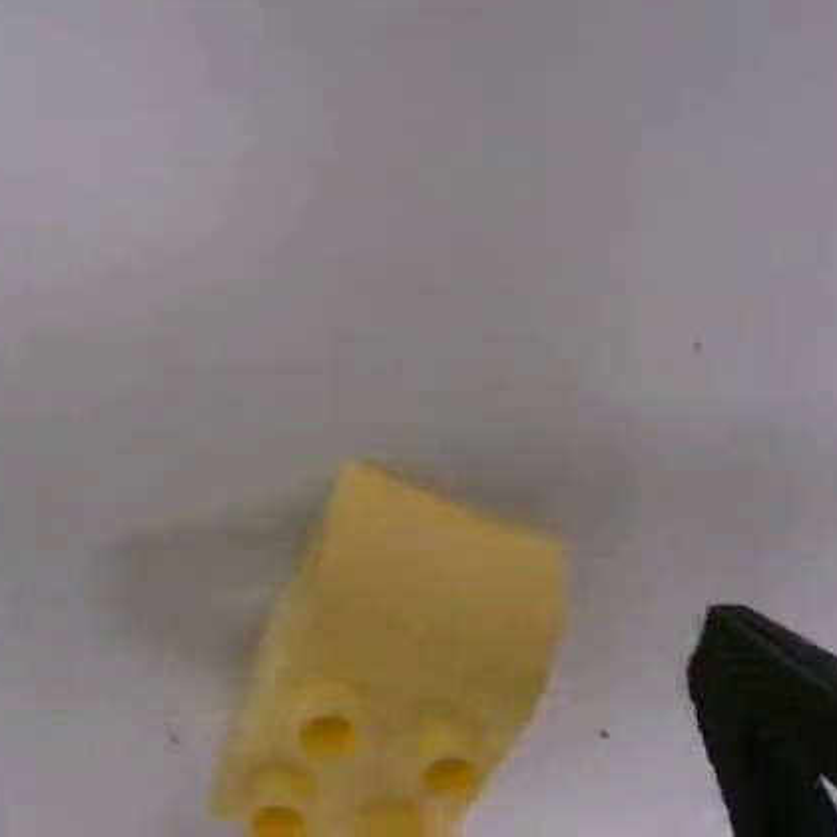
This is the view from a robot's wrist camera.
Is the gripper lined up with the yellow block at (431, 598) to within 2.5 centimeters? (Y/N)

Y

